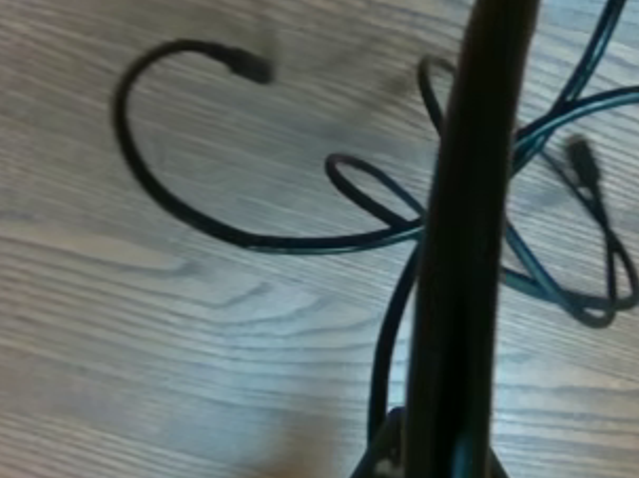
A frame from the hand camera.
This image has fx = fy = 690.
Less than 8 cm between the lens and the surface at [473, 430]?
yes
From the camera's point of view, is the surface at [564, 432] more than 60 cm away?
no
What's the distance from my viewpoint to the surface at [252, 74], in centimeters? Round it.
The surface at [252, 74] lies at roughly 32 cm from the camera.
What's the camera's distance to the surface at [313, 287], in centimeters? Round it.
In this image, the depth of the surface at [313, 287] is roughly 36 cm.
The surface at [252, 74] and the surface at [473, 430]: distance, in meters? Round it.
In the real scene, the surface at [252, 74] and the surface at [473, 430] are separated by 0.28 m, point to point.
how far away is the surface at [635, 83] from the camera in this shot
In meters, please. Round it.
From the lens, the surface at [635, 83] is about 0.29 m away.
